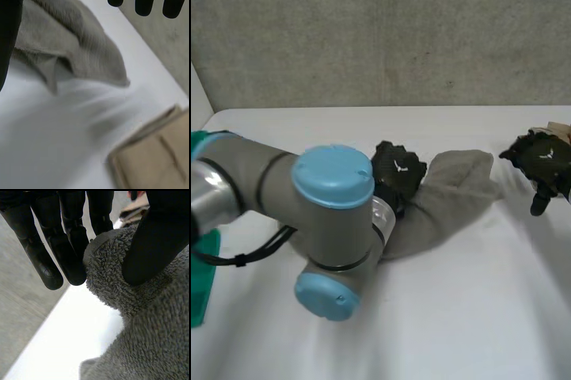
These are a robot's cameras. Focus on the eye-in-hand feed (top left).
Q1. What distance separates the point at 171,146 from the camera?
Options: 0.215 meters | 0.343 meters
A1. 0.215 meters

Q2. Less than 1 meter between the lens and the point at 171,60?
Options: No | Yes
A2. Yes

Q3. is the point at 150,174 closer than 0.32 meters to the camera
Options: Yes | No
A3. Yes

